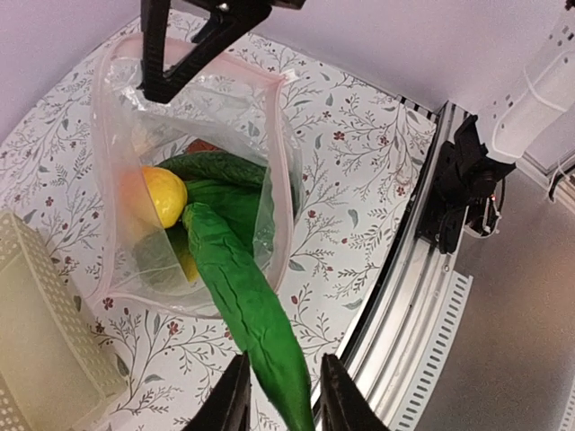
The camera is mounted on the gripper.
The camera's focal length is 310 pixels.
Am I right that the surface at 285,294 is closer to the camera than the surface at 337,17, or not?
yes

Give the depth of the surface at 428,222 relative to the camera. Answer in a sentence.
I'd say 41 cm.

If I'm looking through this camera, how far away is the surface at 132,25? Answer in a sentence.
Its depth is about 56 cm.

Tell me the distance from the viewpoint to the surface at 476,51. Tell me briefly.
Around 41 cm.

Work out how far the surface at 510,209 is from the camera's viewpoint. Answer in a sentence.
That's 45 cm.

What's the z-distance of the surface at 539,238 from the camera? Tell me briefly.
43 cm from the camera.

